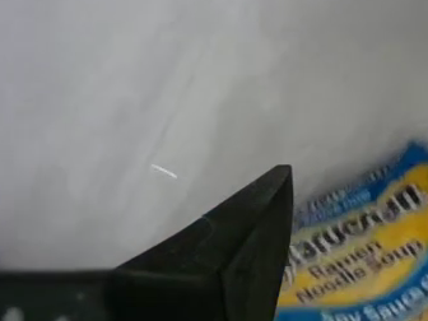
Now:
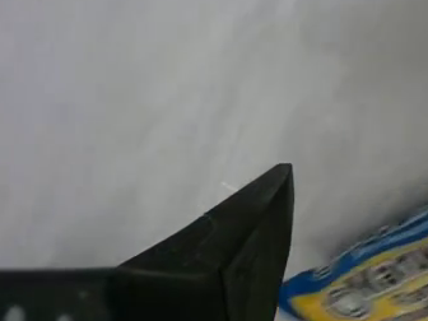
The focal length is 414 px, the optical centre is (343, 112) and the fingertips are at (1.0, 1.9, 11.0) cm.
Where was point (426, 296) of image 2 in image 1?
[339, 269]
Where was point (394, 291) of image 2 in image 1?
[313, 265]
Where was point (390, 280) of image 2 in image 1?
[309, 256]
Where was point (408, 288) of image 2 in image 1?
[324, 262]
